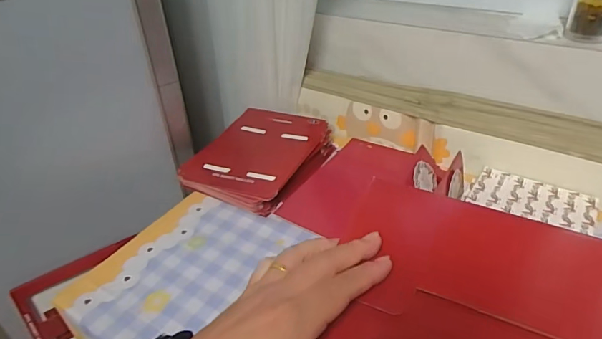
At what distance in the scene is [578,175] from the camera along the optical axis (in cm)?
69.0

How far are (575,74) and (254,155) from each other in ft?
1.92

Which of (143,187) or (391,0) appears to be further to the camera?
(143,187)

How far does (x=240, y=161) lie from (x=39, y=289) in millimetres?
424

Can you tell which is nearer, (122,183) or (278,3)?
(278,3)

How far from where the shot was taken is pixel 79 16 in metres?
0.75

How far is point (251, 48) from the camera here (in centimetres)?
89.7

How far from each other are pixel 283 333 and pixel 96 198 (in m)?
1.13

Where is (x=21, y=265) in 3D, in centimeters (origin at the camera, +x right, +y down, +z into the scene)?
(-72.3, 24.7, 110.6)

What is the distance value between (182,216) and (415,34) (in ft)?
1.93

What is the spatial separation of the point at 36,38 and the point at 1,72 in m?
0.08

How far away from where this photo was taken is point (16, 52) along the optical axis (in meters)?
0.61

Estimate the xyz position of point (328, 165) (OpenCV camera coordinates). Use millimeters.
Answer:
(52, -9, 801)

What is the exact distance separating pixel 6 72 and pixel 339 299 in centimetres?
62.1

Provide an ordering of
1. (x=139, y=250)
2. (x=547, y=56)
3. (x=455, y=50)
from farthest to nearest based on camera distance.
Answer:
(x=455, y=50), (x=547, y=56), (x=139, y=250)

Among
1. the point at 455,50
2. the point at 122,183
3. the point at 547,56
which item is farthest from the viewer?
the point at 122,183

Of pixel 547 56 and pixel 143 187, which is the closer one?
pixel 547 56

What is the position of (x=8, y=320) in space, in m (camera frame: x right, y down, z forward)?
(-0.709, 0.365, 1.043)

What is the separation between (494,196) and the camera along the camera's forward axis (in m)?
0.69

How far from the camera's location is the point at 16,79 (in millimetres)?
652

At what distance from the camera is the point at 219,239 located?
2.257 feet

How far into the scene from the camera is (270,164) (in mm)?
775

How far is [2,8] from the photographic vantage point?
0.55 m
